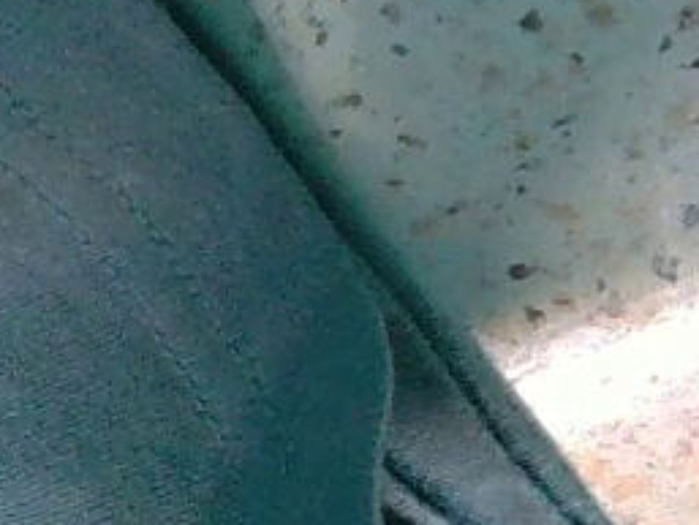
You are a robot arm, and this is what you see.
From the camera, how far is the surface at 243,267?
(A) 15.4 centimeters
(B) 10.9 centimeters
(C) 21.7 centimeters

B

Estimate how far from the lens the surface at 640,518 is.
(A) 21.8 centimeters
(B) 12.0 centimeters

B

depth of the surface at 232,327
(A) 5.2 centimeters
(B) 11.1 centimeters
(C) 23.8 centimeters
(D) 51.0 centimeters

B

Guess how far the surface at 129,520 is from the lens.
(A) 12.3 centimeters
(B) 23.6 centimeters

A

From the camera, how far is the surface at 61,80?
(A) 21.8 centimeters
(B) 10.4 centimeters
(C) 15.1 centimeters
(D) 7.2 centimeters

B

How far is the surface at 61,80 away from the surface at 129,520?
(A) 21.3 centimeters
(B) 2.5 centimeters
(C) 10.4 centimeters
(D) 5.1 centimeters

D

